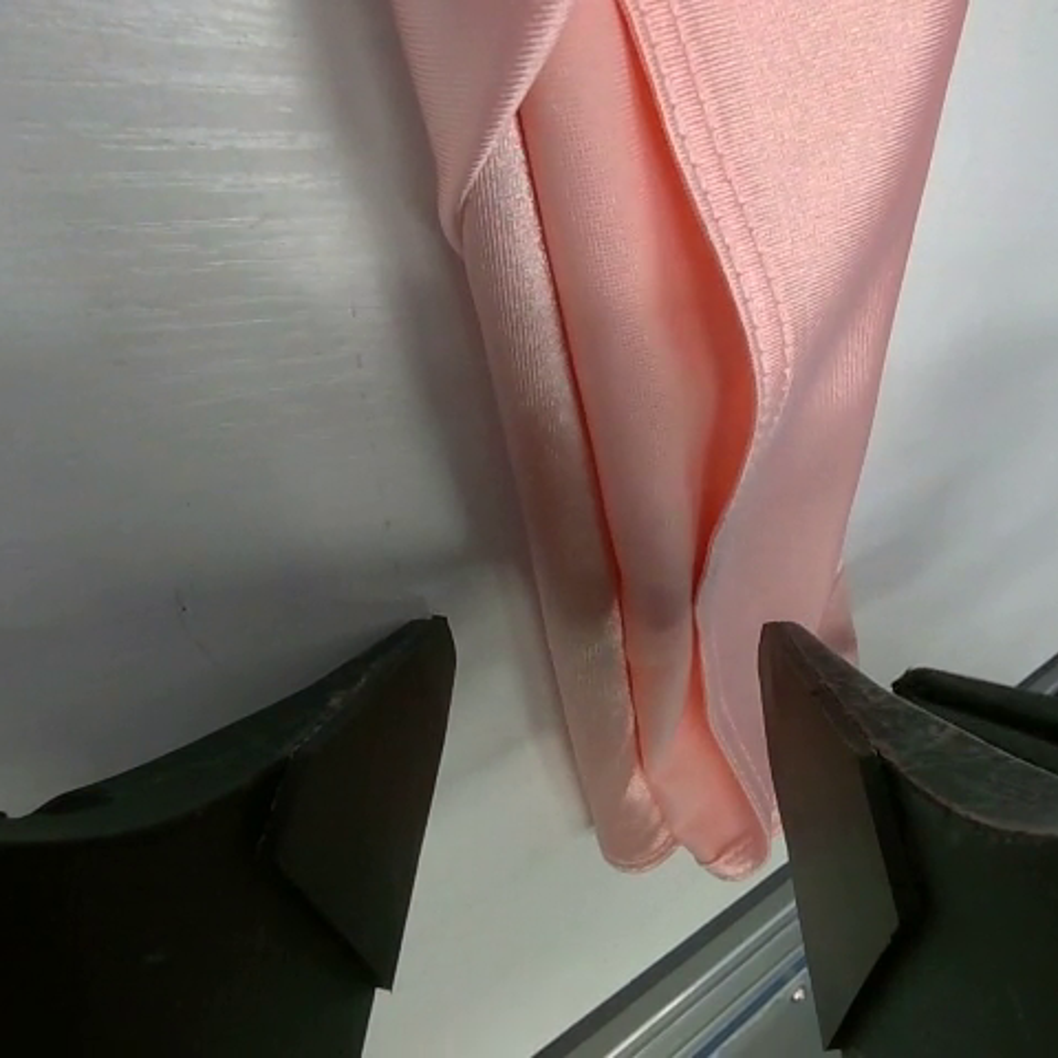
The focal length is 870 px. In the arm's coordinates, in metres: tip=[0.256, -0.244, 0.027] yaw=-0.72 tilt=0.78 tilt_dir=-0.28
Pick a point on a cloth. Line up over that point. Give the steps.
Cloth: pixel (682, 181)
Spot straight below the gripper: (571, 612)
Gap right in the picture ≈ 0.013 m
Gap up in the picture ≈ 0.073 m
Picture right, in the arm's axes = (cos(yaw), sin(yaw)) = (cos(-0.72), sin(-0.72)) = (0.752, -0.659)
Picture up, in the arm's axes = (-sin(yaw), cos(yaw)) = (0.659, 0.752)
Move = gap right × picture right + gap up × picture up = 0.013 × (0.752, -0.659) + 0.073 × (0.659, 0.752) = (0.058, 0.046) m
New position = tip + move = (0.256, -0.244) + (0.058, 0.046) = (0.314, -0.198) m
Distance to move = √(0.058² + 0.046²) = 0.074 m
Already lined up (within 0.02 m)? 0.074 ≥ 0.02, so no
